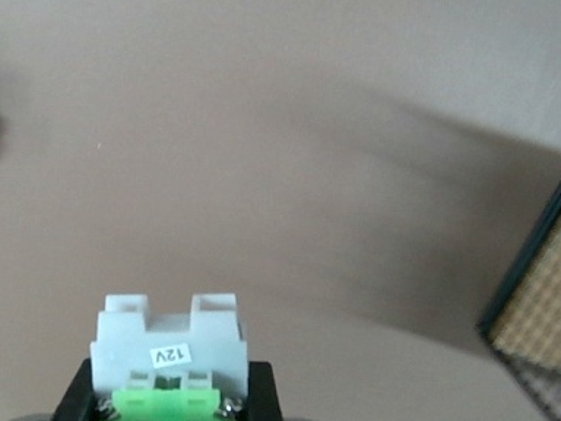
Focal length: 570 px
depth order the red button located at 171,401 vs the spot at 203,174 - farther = spot at 203,174
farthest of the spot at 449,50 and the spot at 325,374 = spot at 325,374
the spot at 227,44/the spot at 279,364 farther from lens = spot at 279,364
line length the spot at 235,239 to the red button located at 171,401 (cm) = 31.6
